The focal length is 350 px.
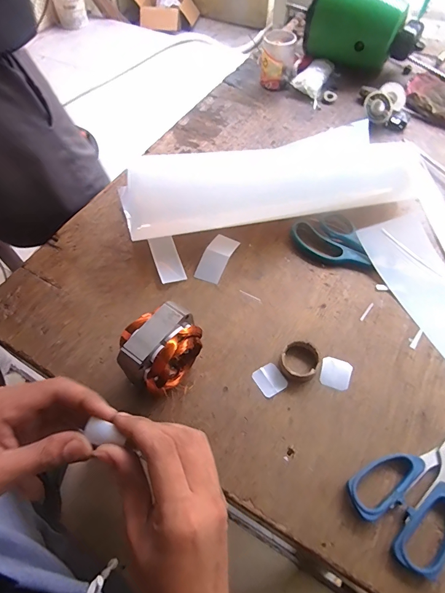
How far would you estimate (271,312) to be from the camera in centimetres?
42.1

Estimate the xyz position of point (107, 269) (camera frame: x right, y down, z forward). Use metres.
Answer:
(-0.151, -0.035, 0.464)

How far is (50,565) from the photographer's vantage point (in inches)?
15.86

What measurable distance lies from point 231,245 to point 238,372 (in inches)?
6.80

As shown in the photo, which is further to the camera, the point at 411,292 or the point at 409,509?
the point at 411,292

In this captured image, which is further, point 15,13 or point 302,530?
point 15,13

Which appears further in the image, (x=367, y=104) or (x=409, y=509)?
(x=367, y=104)

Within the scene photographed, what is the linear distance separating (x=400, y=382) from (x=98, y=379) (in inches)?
12.76

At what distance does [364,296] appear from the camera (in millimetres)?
431

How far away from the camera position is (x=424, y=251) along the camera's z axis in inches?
17.57

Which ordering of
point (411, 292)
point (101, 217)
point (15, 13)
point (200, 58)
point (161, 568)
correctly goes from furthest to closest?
point (200, 58) > point (101, 217) > point (411, 292) > point (15, 13) > point (161, 568)

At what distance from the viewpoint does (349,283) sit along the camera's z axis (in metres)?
0.441

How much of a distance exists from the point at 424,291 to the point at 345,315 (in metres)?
0.104

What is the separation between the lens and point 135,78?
1.980 metres

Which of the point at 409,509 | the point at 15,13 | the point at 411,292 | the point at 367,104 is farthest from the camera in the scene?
the point at 367,104

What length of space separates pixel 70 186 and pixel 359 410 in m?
0.483

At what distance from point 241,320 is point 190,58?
7.012 feet

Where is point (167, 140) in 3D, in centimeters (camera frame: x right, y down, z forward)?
(-9.3, -26.6, 60.0)

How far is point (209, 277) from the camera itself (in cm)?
44.7

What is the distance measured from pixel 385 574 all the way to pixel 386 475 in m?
0.076

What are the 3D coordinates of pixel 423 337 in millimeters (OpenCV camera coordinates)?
(227, 46, 400)

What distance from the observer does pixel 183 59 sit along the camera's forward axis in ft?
6.643

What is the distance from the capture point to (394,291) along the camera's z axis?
43.1cm
